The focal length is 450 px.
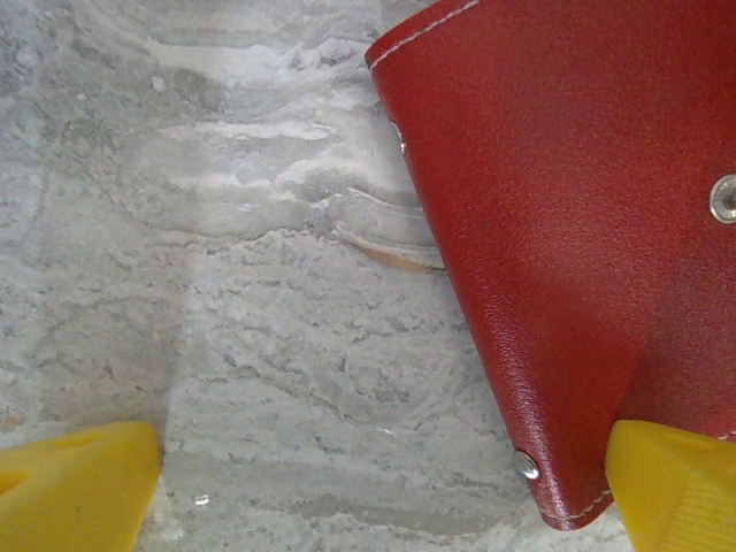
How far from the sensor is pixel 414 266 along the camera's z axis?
0.320 ft

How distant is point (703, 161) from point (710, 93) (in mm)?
12

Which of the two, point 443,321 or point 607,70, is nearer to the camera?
point 607,70

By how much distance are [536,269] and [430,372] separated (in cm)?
3.3

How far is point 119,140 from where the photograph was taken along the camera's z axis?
0.089 meters

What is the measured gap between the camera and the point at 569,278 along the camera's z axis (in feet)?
0.273

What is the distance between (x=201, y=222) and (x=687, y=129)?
9.3 centimetres

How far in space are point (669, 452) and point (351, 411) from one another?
5.9cm

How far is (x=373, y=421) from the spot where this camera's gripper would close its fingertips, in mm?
7

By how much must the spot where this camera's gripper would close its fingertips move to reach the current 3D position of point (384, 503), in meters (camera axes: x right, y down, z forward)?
(0.001, 0.016, 0.008)

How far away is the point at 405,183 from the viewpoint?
0.096 metres

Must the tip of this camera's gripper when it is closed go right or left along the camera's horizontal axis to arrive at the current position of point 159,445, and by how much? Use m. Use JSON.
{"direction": "left", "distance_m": 0.046}

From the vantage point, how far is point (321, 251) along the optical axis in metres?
0.095

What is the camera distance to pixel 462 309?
90 mm

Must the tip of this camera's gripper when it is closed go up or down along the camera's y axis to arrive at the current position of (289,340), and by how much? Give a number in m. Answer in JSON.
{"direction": "up", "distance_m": 0.021}

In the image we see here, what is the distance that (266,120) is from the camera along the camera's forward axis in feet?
0.301

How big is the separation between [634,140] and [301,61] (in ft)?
0.214

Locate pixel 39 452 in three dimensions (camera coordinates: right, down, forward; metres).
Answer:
(-0.056, 0.030, 0.075)

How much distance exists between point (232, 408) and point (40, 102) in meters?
0.072

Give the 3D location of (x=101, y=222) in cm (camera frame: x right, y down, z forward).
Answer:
(-5.4, -1.1, 9.0)

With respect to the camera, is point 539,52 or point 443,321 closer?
point 539,52

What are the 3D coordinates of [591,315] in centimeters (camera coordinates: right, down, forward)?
(4.1, 0.7, 8.4)

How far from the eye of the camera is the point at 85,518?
0.240 feet

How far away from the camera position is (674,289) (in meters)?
0.083
